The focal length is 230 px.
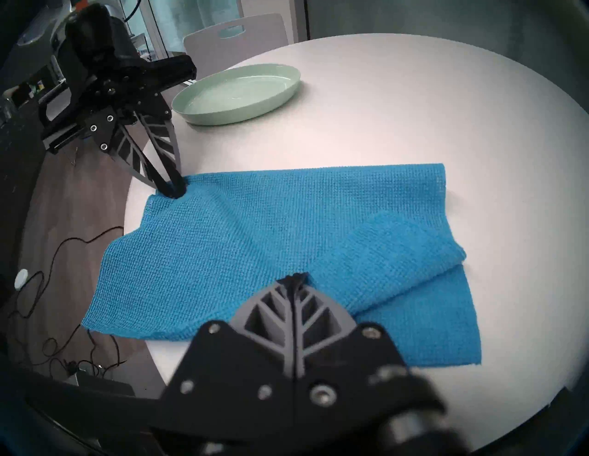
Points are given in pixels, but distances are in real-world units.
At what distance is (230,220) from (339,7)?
117.5 centimetres

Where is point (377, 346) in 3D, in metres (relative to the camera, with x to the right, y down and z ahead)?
(0.026, 0.038, 0.064)

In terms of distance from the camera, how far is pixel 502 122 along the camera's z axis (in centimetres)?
21.2

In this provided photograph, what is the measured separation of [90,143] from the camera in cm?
223.1

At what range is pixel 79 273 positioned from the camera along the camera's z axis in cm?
108.5

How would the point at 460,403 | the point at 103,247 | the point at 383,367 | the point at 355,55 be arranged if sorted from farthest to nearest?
the point at 103,247
the point at 355,55
the point at 460,403
the point at 383,367

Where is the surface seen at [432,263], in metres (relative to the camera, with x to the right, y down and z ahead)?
(0.073, 0.021, 0.109)

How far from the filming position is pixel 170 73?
6.91 inches

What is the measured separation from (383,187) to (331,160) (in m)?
0.060

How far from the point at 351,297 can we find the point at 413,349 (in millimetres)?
37

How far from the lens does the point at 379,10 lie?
713 mm

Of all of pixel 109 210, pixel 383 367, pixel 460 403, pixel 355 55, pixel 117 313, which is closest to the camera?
pixel 383 367

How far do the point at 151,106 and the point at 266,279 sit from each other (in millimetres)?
169

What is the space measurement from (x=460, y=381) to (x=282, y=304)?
0.304ft

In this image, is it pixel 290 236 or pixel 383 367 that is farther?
pixel 290 236

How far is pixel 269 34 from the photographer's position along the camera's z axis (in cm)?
86.1

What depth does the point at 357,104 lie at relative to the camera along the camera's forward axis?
0.258 m

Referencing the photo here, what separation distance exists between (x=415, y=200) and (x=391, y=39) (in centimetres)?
58.1

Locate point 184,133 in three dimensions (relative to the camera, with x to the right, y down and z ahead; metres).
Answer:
(-0.133, -0.111, 0.266)

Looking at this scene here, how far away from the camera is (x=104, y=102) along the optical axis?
0.489 feet

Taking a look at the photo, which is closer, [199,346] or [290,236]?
[199,346]

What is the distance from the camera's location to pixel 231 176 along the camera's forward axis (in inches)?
7.44

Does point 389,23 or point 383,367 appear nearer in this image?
point 383,367
